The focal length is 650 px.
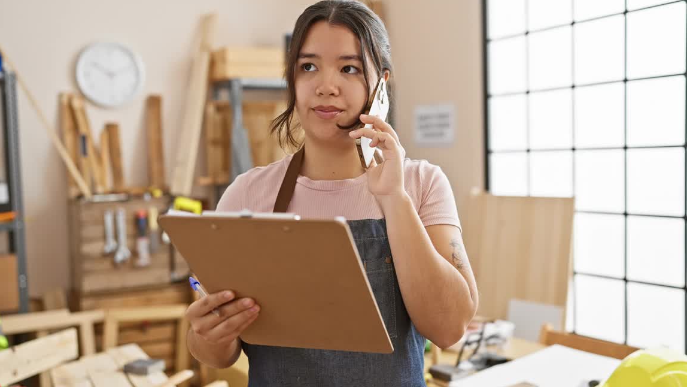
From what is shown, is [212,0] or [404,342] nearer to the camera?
[404,342]

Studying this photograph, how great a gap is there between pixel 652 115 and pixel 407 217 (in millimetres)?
2600

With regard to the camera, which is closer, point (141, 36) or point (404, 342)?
point (404, 342)

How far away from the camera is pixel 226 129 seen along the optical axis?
4.39 m

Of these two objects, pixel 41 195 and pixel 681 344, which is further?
pixel 41 195

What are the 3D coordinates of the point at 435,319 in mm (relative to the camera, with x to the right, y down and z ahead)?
(166, 227, 1170)

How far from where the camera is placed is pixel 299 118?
53.3 inches

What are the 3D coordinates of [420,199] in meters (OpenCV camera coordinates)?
(0.15, 0.01, 1.29)

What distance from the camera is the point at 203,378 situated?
12.7 ft

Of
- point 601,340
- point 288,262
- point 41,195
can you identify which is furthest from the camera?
point 41,195

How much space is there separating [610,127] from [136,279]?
2.80m

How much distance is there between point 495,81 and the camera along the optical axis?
4.05 meters

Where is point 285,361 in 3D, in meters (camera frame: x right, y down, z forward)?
(-0.11, 0.33, 1.26)

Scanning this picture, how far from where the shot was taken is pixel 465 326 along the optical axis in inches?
47.4

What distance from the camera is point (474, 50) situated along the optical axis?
4034mm

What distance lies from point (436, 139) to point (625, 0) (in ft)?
4.58

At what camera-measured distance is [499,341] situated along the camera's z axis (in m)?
2.39

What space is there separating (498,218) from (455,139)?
97cm

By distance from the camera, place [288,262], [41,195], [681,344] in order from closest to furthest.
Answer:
[288,262] < [681,344] < [41,195]

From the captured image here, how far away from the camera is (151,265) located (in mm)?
3849

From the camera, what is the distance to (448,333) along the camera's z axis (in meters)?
1.18

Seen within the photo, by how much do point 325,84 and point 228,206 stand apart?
1.08ft

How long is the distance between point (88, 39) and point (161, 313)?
1.78 meters
